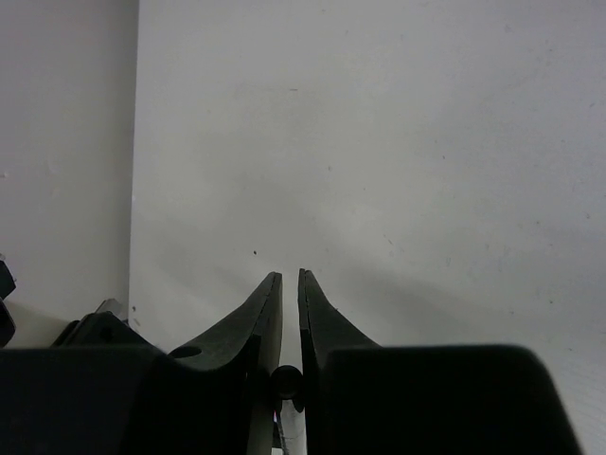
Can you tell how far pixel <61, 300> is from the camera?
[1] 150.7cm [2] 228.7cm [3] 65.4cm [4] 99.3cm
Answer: [3] 65.4cm
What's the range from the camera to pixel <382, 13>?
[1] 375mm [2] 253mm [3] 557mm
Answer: [2] 253mm
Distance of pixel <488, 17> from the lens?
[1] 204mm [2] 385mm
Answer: [1] 204mm
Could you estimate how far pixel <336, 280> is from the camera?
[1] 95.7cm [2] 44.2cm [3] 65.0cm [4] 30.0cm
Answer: [4] 30.0cm
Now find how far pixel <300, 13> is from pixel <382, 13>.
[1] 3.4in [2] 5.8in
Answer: [1] 3.4in
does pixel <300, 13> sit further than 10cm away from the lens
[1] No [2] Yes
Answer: [2] Yes
